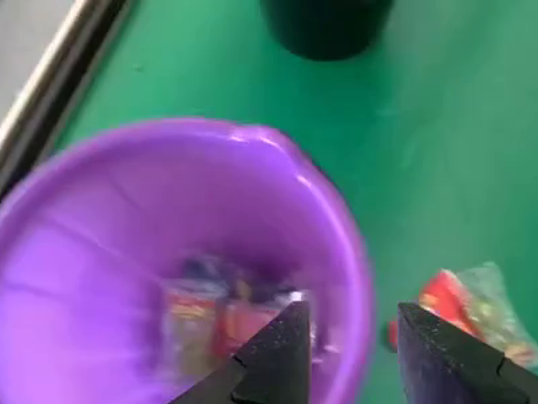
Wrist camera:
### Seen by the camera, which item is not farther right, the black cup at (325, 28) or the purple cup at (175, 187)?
the purple cup

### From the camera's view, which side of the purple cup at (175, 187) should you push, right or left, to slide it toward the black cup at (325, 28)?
left

